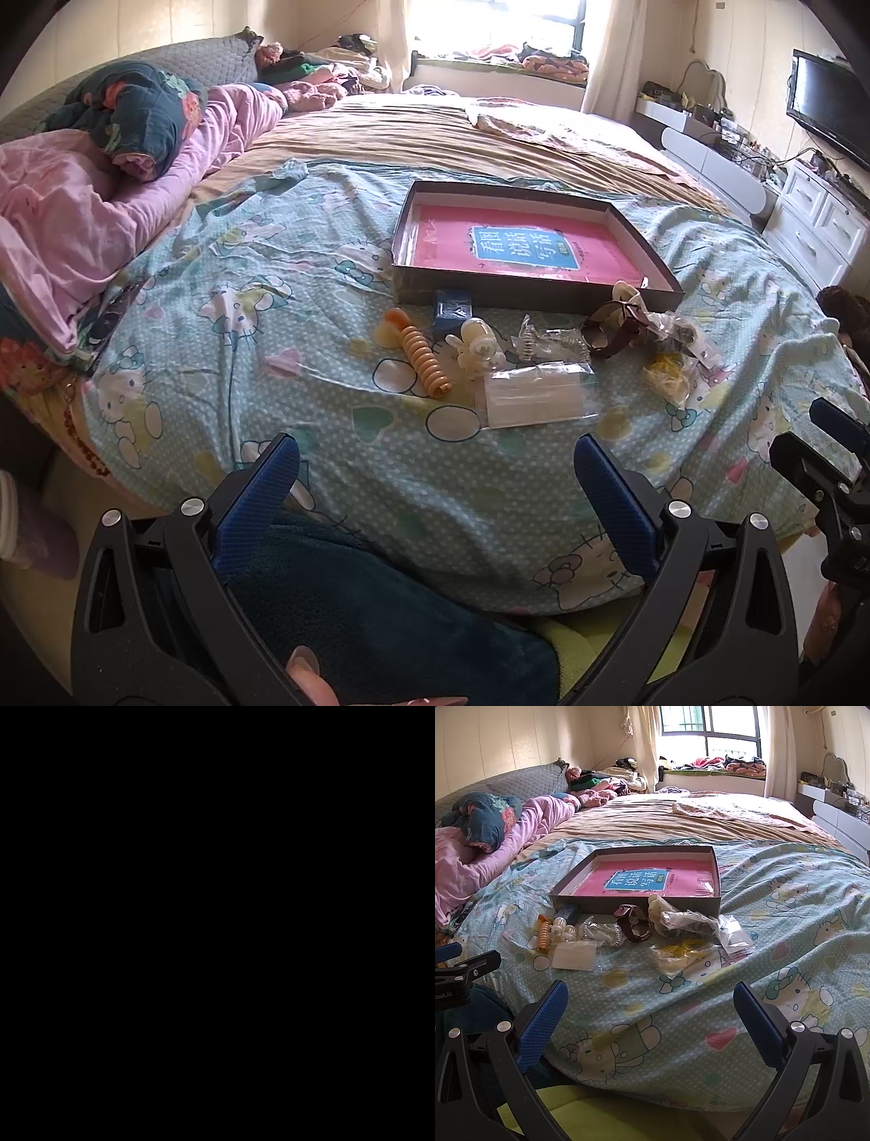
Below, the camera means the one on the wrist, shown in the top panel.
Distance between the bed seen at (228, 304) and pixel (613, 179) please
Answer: 78.5 cm
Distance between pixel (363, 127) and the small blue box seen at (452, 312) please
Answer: 87.1 cm
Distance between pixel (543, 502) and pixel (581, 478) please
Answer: 10.8 cm
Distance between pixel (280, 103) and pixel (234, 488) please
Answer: 152.3 cm
